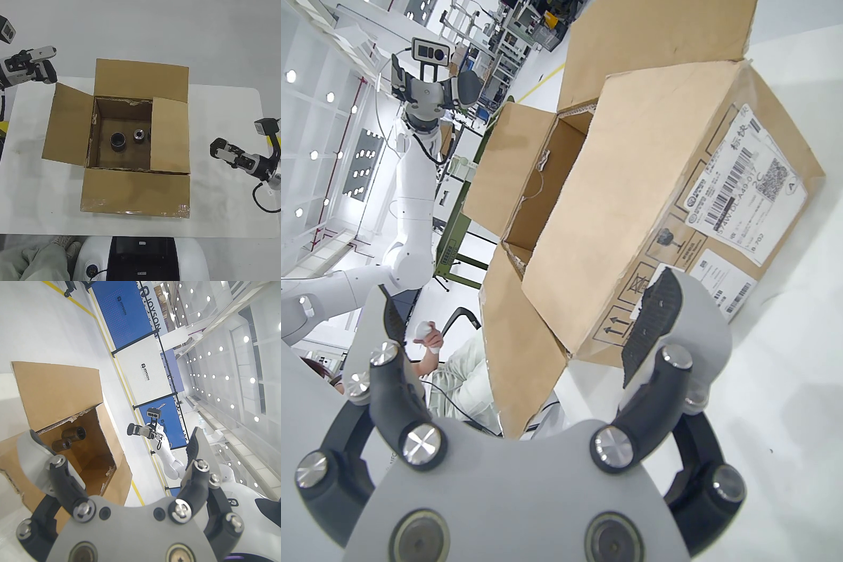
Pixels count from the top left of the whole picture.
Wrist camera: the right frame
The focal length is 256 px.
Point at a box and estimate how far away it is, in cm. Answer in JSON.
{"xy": [622, 176], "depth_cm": 19.9}
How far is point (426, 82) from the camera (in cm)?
43.3
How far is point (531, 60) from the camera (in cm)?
449.8
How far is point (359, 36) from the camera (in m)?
4.652
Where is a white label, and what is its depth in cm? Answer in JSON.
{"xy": [744, 181], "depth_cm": 17.4}
